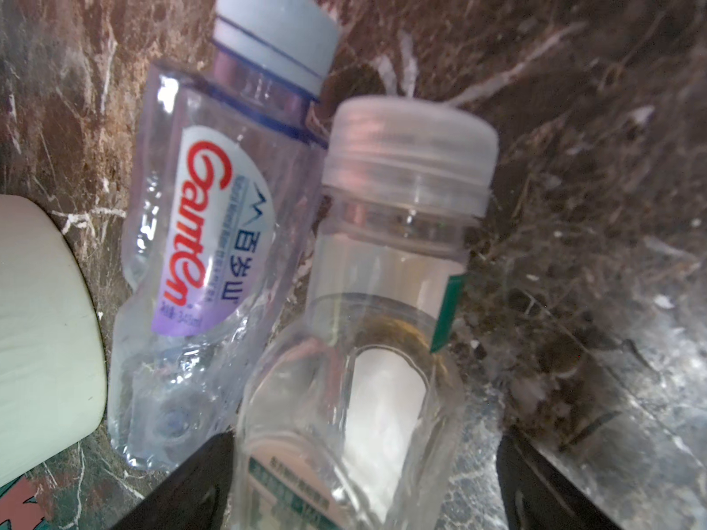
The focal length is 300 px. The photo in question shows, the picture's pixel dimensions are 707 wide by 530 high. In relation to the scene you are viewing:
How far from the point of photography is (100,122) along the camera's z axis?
0.196 meters

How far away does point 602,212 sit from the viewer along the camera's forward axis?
0.078m

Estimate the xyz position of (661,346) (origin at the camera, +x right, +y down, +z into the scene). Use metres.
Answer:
(0.082, 0.020, 0.075)

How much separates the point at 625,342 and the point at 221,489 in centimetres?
12.1

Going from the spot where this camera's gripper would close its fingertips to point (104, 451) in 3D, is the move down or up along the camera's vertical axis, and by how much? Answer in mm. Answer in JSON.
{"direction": "down", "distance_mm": 115}

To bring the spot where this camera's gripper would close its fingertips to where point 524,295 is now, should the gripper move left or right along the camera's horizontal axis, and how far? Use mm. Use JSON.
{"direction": "right", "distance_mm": 50}

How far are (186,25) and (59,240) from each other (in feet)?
0.671

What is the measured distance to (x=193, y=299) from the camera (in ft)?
0.299

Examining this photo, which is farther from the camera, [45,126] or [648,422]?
[45,126]

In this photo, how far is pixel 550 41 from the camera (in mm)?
79

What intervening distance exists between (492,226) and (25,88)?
1.134 ft

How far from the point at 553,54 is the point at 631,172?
35 millimetres

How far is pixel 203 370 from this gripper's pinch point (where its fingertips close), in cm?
6.2

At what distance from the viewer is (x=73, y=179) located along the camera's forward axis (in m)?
0.227

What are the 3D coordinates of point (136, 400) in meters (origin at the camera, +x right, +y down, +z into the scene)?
(-0.086, 0.050, 0.120)

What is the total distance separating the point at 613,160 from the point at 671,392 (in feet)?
0.198

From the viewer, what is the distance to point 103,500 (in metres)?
0.318

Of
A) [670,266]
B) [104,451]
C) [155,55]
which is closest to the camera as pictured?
[670,266]

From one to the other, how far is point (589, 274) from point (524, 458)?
5.0 cm

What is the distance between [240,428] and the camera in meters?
0.078

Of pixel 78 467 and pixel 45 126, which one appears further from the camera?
pixel 78 467

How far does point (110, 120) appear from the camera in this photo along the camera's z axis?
0.191 m

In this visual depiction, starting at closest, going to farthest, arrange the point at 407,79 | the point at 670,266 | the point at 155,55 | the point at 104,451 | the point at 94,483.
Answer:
the point at 670,266
the point at 407,79
the point at 155,55
the point at 104,451
the point at 94,483

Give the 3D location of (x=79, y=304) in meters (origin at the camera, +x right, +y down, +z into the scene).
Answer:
(-0.210, 0.029, 0.236)

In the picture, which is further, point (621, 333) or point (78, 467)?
point (78, 467)

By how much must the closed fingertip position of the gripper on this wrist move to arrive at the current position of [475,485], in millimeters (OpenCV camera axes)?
(43, 24, 15)

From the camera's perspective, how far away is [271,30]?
0.076 meters
